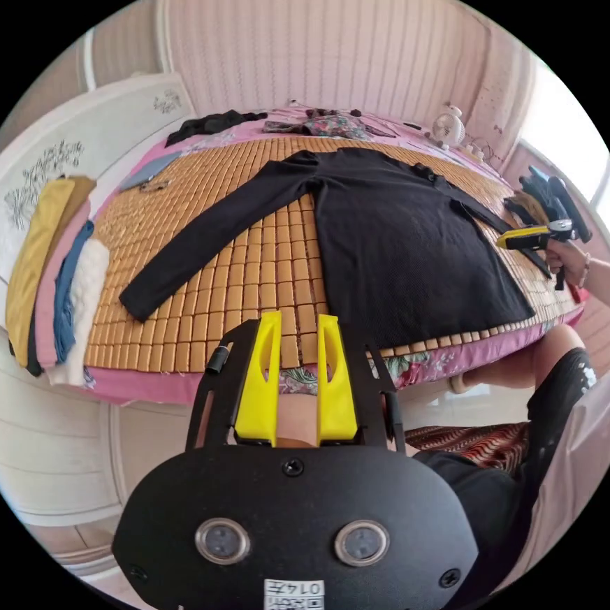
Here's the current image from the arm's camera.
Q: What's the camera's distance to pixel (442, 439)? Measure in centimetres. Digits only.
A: 40.9
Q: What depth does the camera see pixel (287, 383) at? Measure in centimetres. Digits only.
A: 24.7
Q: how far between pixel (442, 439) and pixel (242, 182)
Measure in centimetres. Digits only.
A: 92.3
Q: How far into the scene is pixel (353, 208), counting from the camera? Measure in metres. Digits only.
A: 0.383
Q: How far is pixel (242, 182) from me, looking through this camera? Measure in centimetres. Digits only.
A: 45.8
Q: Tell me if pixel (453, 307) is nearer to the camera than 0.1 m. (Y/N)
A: N
